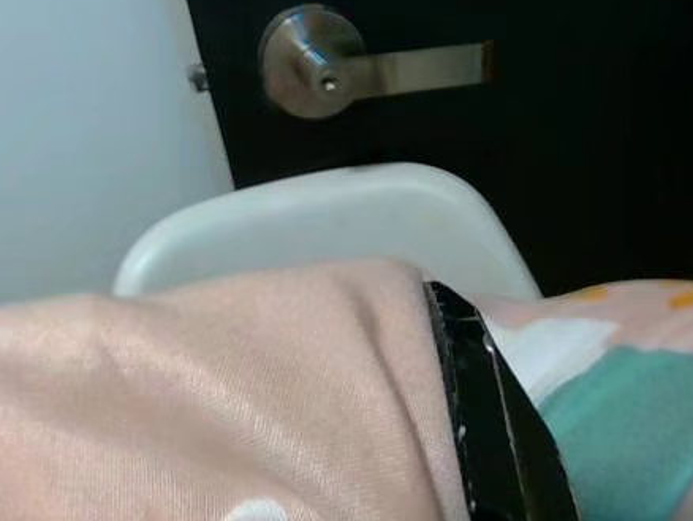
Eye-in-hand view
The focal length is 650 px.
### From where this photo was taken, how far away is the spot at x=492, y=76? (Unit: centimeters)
44.8 centimeters

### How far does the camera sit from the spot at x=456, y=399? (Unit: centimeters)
7.6 centimeters

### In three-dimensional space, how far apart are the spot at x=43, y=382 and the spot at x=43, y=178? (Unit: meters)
0.475 meters

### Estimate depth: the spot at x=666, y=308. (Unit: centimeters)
12.8 centimeters

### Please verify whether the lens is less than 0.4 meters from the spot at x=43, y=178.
No

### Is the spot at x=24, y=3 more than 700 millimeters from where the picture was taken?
No

